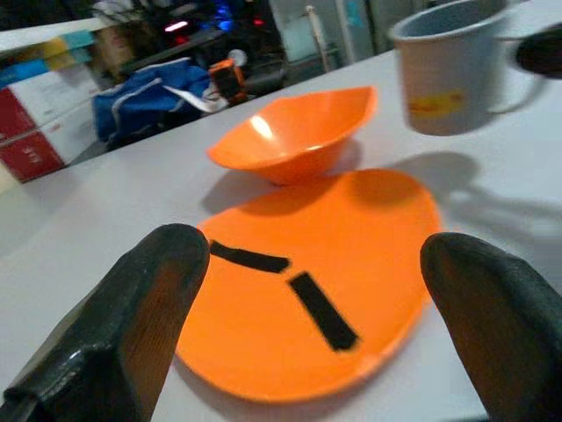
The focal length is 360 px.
As far as I can tell, pixel column 220, row 81 is 815 millimeters from the camera.
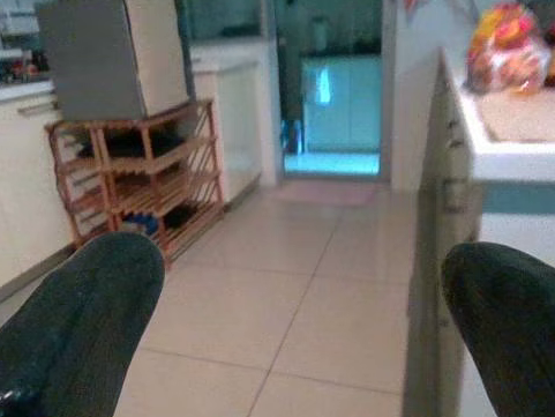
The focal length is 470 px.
As far as I can tell, pixel column 545, row 168 is 484 millimeters from the camera.
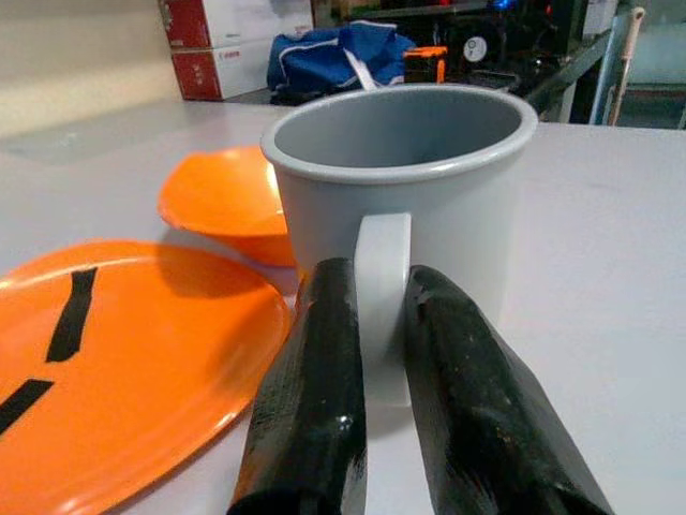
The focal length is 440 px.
As far as I can tell, pixel column 463, row 221 is 111 millimeters from the camera.
